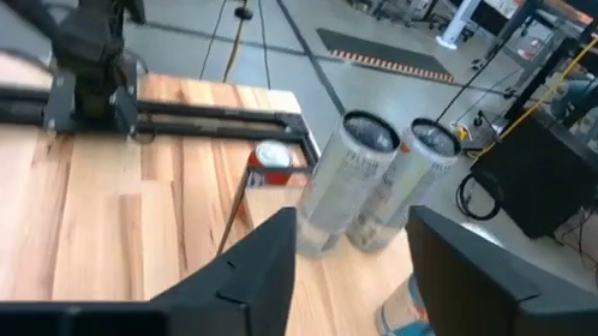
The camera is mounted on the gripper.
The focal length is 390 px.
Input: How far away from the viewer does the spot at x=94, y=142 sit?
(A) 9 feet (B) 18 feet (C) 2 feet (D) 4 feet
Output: C
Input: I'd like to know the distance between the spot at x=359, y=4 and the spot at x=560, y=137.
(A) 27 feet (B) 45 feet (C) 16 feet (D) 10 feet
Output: D
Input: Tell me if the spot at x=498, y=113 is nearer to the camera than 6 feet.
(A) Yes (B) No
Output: B
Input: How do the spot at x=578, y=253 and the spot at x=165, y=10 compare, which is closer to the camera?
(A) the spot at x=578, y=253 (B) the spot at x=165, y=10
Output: A
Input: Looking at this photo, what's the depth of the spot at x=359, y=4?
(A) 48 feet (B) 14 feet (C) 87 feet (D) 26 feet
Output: B
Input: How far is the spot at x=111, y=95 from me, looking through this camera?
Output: 2 feet.
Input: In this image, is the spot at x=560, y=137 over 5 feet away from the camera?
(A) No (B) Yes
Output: B
